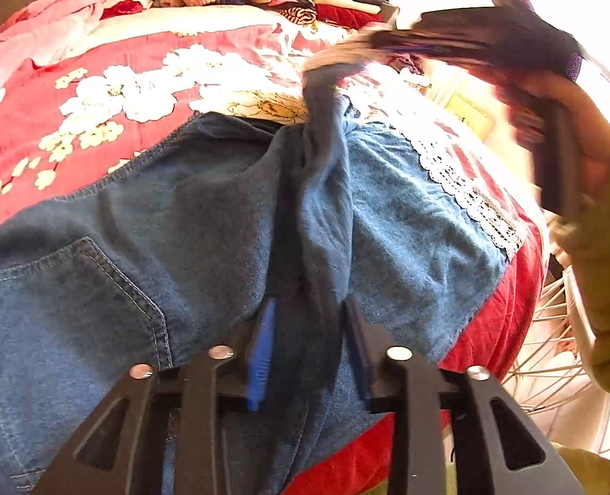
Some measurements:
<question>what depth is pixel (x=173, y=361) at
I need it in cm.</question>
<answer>10.6</answer>
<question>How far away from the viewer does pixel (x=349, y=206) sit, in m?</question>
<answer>0.164</answer>
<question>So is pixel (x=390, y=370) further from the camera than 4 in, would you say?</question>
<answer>No</answer>
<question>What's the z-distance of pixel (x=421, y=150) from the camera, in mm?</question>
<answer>286</answer>
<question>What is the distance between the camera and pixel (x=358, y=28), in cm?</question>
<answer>132.1</answer>
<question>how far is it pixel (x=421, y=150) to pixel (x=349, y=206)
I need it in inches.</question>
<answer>7.5</answer>
